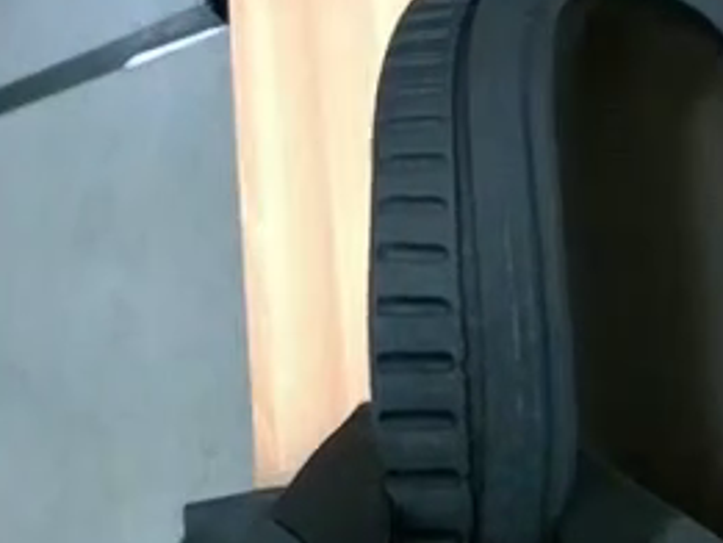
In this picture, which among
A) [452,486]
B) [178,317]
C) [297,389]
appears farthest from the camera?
[178,317]

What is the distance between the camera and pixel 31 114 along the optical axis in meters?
1.965

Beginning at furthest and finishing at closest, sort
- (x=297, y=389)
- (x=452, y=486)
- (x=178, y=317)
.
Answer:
(x=178, y=317) > (x=297, y=389) > (x=452, y=486)

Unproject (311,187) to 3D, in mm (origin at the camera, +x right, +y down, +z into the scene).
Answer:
(-21, -36, 383)

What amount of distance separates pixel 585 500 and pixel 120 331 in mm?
1715

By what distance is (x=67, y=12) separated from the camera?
197.9 centimetres

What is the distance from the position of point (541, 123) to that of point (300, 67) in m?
0.321

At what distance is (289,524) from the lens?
7.2cm

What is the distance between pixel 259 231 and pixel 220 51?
1.429 meters

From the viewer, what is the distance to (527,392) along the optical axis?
81 millimetres

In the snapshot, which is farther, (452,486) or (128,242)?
(128,242)

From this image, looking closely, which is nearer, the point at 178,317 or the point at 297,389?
the point at 297,389

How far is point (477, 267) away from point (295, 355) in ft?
0.941

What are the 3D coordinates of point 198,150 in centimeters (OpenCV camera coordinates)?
(-31.0, -22.8, 171.5)

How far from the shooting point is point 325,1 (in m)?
0.400

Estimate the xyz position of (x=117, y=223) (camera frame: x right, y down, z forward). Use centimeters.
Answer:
(-48.1, -9.5, 177.9)

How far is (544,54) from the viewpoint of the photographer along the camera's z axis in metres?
0.096

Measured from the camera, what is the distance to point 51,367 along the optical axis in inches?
70.49

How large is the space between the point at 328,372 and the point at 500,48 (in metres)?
0.273

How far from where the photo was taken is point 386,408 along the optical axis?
3.28 inches

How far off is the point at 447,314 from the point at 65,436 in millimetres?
1782

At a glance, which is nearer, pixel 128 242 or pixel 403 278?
pixel 403 278

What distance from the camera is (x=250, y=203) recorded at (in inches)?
15.61
